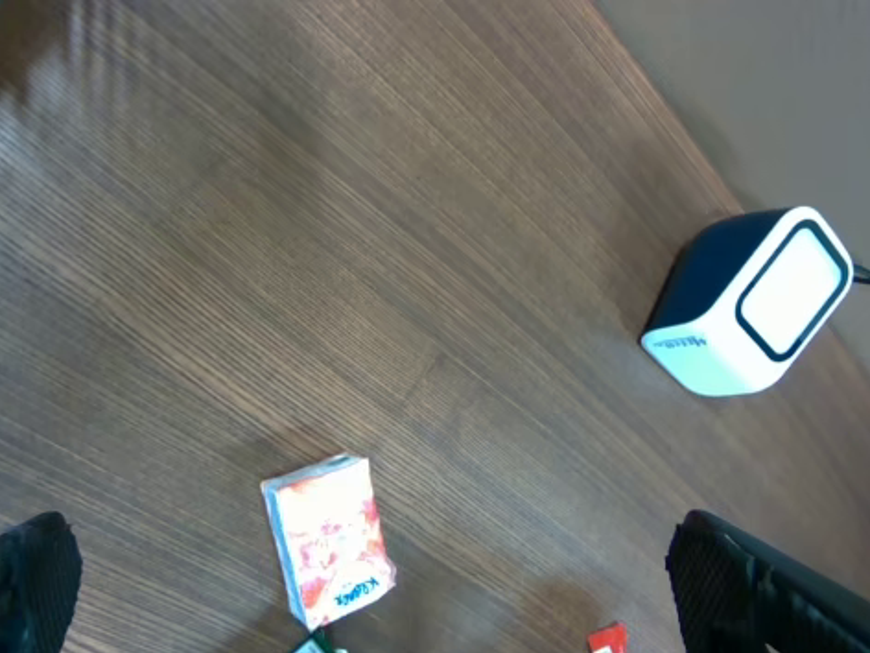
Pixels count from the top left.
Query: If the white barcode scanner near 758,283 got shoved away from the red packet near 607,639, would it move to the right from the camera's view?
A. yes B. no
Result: A.
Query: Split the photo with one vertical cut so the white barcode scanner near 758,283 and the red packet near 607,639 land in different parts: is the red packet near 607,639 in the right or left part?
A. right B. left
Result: B.
